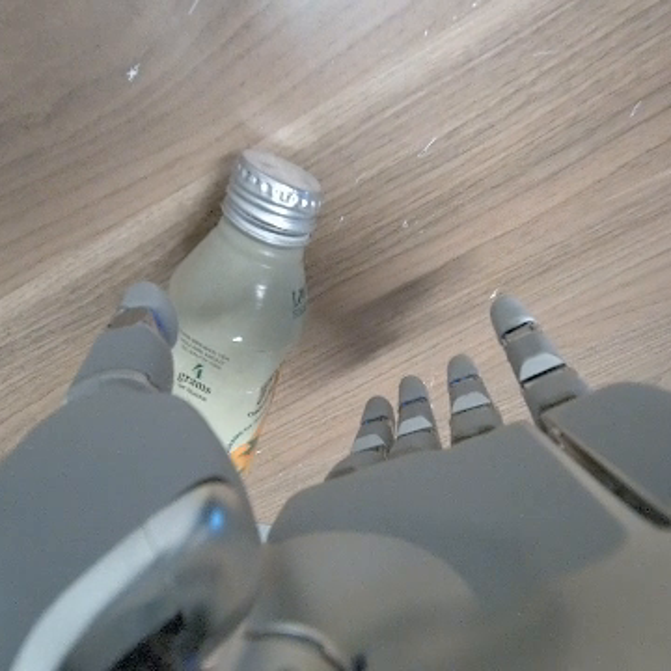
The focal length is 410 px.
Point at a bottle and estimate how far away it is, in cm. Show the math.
Position in the image: (228, 323)
Edges: (172, 278), (300, 328)
Size in pixels = sqrt((300 - 172)^2 + (328 - 278)^2) = 137 px
Real size ≈ 5.7 cm
Depth = focal length * real size / size in pixels = 410 * 5.7 / 137 = 17.1 cm
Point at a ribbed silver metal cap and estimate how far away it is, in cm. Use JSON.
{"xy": [276, 187], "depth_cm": 14.8}
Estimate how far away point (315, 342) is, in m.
0.247
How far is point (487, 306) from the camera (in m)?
0.247
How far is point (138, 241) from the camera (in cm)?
20.2
